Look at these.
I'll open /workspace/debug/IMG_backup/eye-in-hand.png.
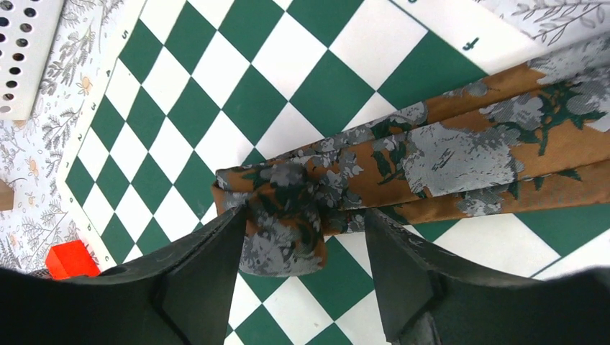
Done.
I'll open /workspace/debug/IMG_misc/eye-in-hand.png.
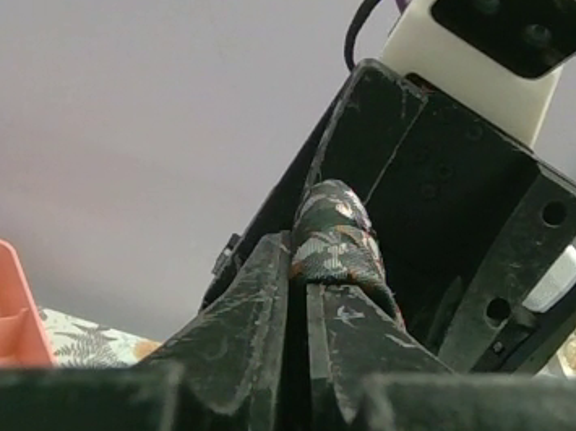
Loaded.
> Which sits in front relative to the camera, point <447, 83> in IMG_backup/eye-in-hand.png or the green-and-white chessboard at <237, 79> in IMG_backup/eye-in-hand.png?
Point <447, 83> in IMG_backup/eye-in-hand.png
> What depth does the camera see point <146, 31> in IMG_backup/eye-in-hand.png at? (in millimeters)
236 millimetres
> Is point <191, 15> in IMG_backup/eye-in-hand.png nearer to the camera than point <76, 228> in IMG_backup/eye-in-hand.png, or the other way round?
Point <191, 15> in IMG_backup/eye-in-hand.png
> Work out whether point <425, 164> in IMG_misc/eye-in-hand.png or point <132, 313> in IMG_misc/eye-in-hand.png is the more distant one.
Point <132, 313> in IMG_misc/eye-in-hand.png
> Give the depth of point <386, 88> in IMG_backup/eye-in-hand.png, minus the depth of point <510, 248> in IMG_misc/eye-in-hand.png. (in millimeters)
-45 millimetres
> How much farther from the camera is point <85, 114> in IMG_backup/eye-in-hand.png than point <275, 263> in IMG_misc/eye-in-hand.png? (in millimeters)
159 millimetres
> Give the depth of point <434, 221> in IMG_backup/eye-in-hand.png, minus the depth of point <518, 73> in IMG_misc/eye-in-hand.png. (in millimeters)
-65 millimetres
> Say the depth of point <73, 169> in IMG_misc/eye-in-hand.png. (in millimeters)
845 millimetres
